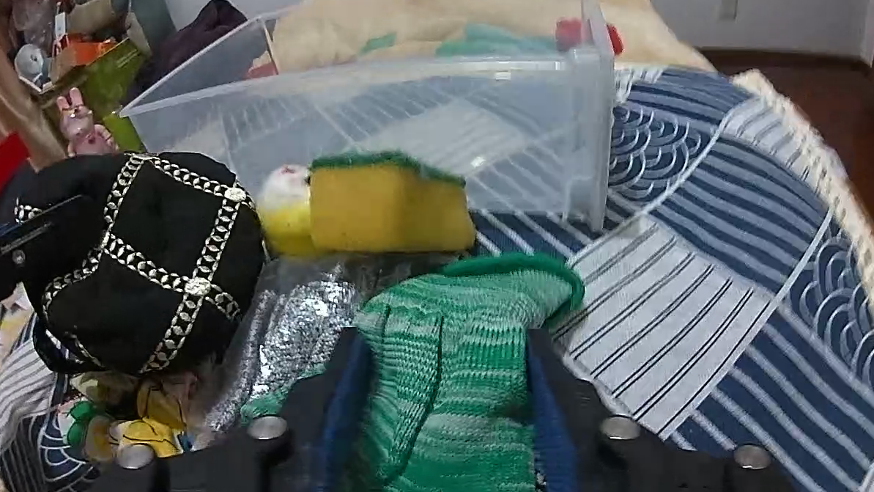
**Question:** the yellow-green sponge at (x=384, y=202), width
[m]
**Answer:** 0.030 m

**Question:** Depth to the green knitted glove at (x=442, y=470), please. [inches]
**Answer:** 3.6 in

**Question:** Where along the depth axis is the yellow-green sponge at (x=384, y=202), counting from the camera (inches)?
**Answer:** 5.2 in

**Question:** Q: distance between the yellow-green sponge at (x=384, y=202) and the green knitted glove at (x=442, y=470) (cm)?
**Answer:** 7.6 cm

